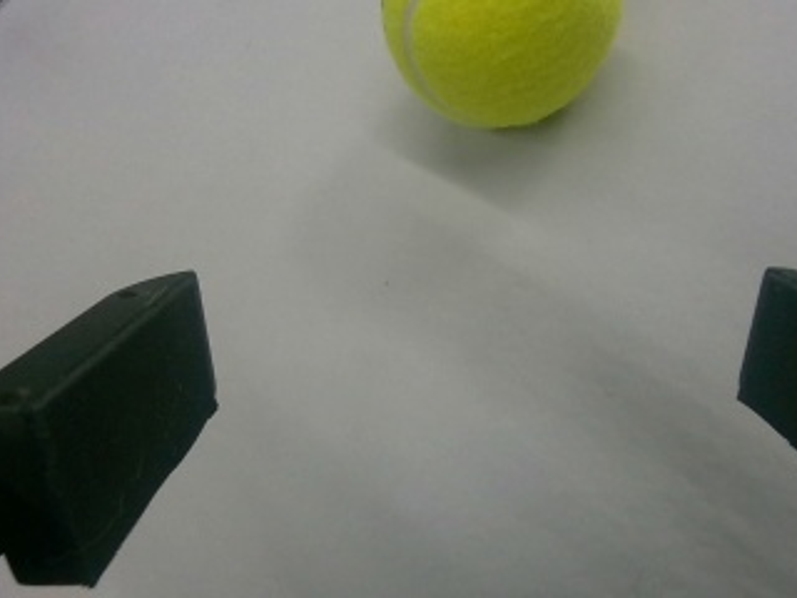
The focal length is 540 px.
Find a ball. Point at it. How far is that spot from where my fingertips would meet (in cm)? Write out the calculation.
Where the fingertips would meet: at (480, 330), depth: about 11.2 cm
Ball: at (504, 58), depth: about 13.1 cm
Forward = object depth - fingertip depth = 13.1 - 11.2 = 1.9 cm
Right of the fingertips: about 0.7 cm
Down from the fingertips: about -6.5 cm
Distance = sqrt(forward^2 + right^2 + down^2) = sqrt(1.9^2 + 0.7^2 + (-6.5)^2) = 6.8 cm
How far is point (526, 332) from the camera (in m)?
0.147
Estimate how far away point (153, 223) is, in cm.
20.5
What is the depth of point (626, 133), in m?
0.162
